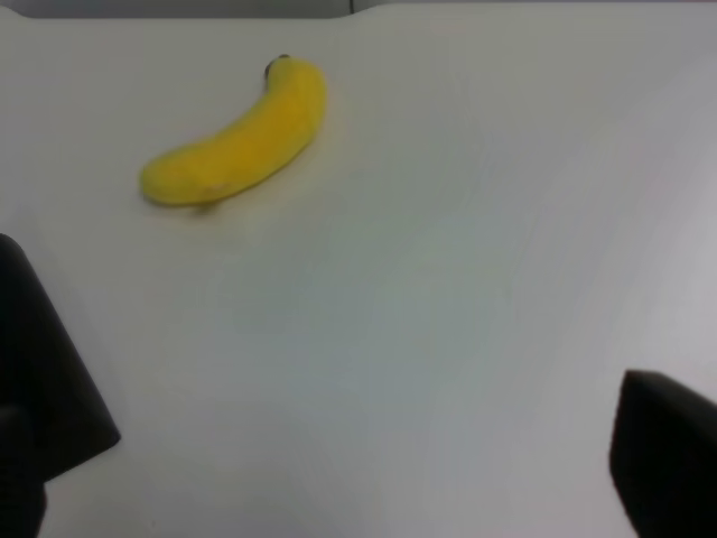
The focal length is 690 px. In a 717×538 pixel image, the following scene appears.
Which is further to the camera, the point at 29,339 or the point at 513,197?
the point at 513,197

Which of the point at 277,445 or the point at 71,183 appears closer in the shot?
the point at 277,445

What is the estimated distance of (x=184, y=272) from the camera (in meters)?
0.461

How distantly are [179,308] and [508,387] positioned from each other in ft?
0.696

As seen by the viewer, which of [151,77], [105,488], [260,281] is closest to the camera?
[105,488]

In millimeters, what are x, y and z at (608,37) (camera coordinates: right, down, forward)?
(203, -205, 579)

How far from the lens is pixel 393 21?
0.615 meters

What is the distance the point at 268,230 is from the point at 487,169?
0.538ft

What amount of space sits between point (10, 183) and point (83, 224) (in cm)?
7.9

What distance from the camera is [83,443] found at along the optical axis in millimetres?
384

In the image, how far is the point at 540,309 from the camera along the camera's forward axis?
0.427 m

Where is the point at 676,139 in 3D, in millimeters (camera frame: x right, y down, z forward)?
(225, -104, 503)

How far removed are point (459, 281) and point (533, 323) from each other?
2.11 inches

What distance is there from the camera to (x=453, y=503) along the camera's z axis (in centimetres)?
36.3

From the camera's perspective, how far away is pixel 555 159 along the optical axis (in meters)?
0.500

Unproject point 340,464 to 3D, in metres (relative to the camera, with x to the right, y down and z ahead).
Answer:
(-0.014, 0.099, 0.379)

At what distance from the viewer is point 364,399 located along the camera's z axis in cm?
40.0

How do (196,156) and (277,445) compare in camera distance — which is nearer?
(277,445)

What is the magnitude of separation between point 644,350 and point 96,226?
0.372 metres

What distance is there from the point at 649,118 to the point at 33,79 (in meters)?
0.502

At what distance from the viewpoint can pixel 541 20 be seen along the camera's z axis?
60.1 centimetres

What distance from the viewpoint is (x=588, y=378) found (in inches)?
15.69

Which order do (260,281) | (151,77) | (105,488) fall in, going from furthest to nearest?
(151,77), (260,281), (105,488)
